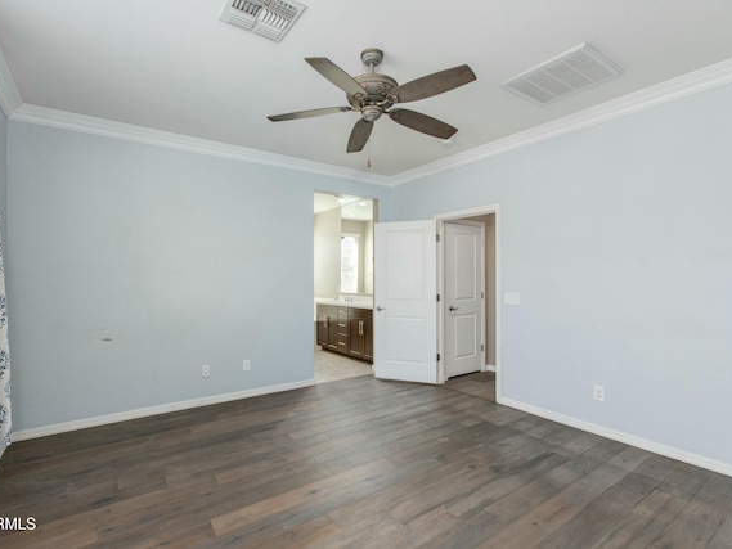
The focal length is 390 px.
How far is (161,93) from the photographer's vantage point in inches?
115

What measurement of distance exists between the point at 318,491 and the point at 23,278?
2.95 meters

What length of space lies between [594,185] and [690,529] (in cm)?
248

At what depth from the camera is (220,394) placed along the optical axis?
4.07 m

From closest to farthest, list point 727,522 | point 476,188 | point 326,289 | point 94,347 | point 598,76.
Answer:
point 727,522, point 598,76, point 94,347, point 476,188, point 326,289

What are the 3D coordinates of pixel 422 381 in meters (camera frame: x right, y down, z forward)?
(0.70, 1.33, 4.83)

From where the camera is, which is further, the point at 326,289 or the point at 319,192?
the point at 326,289

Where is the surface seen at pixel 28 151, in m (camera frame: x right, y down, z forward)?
(-2.83, -1.04, 3.15)

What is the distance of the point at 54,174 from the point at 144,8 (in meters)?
2.02

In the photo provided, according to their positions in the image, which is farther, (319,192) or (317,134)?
(319,192)

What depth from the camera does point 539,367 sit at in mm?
3786

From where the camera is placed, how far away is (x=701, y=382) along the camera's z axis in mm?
2794

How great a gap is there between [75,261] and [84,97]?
4.52 ft

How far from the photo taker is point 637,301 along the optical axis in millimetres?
3118

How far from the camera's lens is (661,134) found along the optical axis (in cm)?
299

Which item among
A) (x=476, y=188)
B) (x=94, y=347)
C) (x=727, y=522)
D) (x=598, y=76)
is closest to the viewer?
(x=727, y=522)

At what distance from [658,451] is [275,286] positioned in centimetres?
376

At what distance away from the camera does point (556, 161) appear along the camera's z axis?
12.0ft

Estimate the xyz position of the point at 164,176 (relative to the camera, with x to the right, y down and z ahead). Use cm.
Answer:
(-200, -97, 376)

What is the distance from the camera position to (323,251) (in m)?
7.57

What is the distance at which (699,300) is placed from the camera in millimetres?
2812

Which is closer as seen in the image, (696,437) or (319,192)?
(696,437)

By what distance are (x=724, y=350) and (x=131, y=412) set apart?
15.7 feet
